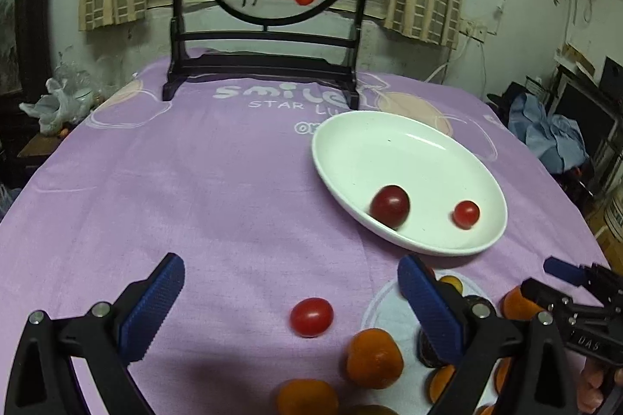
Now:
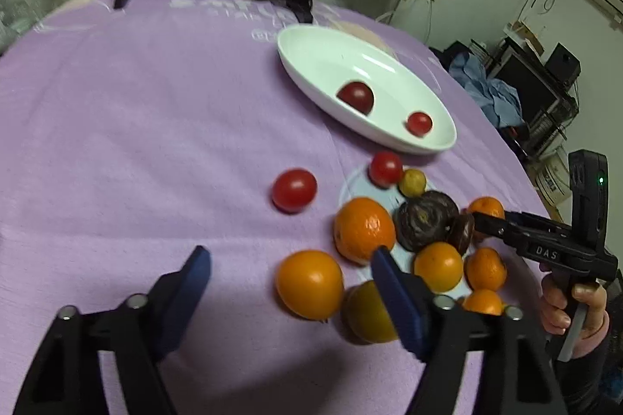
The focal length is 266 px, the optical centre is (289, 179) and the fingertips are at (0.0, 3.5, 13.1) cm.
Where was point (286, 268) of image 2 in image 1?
[284, 393]
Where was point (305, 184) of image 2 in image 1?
[321, 313]
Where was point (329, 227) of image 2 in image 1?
[346, 348]
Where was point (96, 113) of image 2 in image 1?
[138, 227]
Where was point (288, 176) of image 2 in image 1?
[305, 307]
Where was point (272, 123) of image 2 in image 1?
[303, 239]
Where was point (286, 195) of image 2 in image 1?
[302, 323]
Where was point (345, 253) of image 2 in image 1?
[351, 377]
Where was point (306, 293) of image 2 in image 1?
out of view
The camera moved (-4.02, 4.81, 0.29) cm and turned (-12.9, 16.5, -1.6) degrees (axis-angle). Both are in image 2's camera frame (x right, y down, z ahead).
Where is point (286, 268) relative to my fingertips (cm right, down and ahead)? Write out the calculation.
Match in image 1: (284, 393)
Lens distortion: large, but it mostly cancels out here
With the camera's turn undone = (284, 393) rotated by (12.9, -16.5, 1.6) degrees = (206, 314)
Parallax in x = 206 - 286 = -80 px
Pixels from centre = 206 - 289 = -83 px
Depth = (focal length · move right - pixels from centre · move ahead) / parallax = (266 · (-4.02) - (-83) · 0.29) / (-80) = (-1069.32 - (-24.07)) / (-80) = -1045.25 / (-80) = 13.1 cm
Right of the camera ≈ -0.2 cm
Down from the camera ≈ 4.6 cm
From the fingertips = (right, down, depth) - fingertips = (-0.2, 4.6, 13.1) - (0.0, 3.5, 13.1) = (-0.2, 1.1, 0.0) cm
Between the fingers? maybe
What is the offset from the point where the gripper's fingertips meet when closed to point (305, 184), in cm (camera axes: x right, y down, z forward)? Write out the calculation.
Match in image 1: (321, 313)
Lens distortion: large, but it mostly cancels out here
With the camera's turn undone = (321, 313) rotated by (12.9, -16.5, 1.6) degrees = (241, 245)
Parallax in x = 241 - 305 = -64 px
Pixels from centre = 241 - 289 = -48 px
Depth = (focal length · move right - pixels from centre · move ahead) / parallax = (266 · (-4.02) - (-48) · 0.29) / (-64) = (-1069.32 - (-13.92)) / (-64) = -1055.4 / (-64) = 16.5 cm
Right of the camera = (x - centre x) · depth / focal length = (305 - 289) · 16.5 / 266 = 1.0 cm
Down from the camera = (y - centre y) · depth / focal length = (184 - 179) · 16.5 / 266 = 0.3 cm
From the fingertips = (right, down, depth) - fingertips = (1.0, 0.3, 16.5) - (0.0, 3.5, 13.1) = (1.0, -3.2, 3.4) cm
Between the fingers? no
